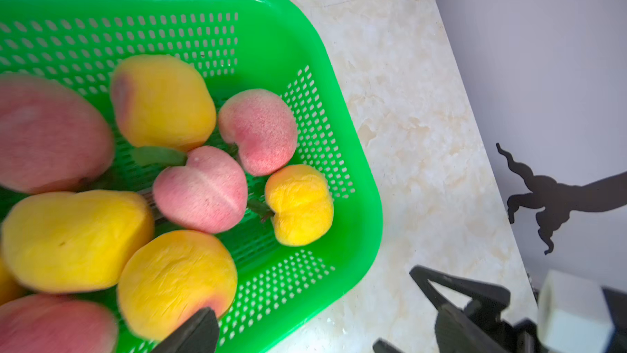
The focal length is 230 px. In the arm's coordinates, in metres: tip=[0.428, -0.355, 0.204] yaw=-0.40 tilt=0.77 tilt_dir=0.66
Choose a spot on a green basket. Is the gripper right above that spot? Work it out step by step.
Green basket: pixel (62, 36)
Spot straight below the gripper: (255, 272)
Offset right in the image ≈ -0.140 m
Offset up in the image ≈ 0.151 m
Image right, in the arm's axes = (cos(yaw), sin(yaw)) = (cos(-0.40), sin(-0.40)) = (0.921, -0.389)
Image up, in the arm's axes = (-sin(yaw), cos(yaw)) = (0.389, 0.921)
Move = offset right * image right + offset up * image up = -0.140 * (0.921, -0.389) + 0.151 * (0.389, 0.921) = (-0.070, 0.194) m
New position = tip + move = (0.428, -0.355) + (-0.070, 0.194) = (0.358, -0.161) m
Length of the move = sqrt((-0.070)^2 + 0.194^2) = 0.206 m
Lined up (within 0.02 m)? 0.206 >= 0.02, so no
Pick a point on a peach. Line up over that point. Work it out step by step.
Peach: pixel (50, 133)
Spot straight below the gripper: (255, 272)
Offset right in the image ≈ -0.137 m
Offset up in the image ≈ 0.091 m
Image right, in the arm's axes = (cos(yaw), sin(yaw)) = (cos(-0.40), sin(-0.40)) = (0.921, -0.389)
Image up, in the arm's axes = (-sin(yaw), cos(yaw)) = (0.389, 0.921)
Move = offset right * image right + offset up * image up = -0.137 * (0.921, -0.389) + 0.091 * (0.389, 0.921) = (-0.091, 0.137) m
New position = tip + move = (0.428, -0.355) + (-0.091, 0.137) = (0.337, -0.218) m
Length of the move = sqrt((-0.091)^2 + 0.137^2) = 0.164 m
Lined up to begin with (within 0.02 m)? 0.164 >= 0.02, so no
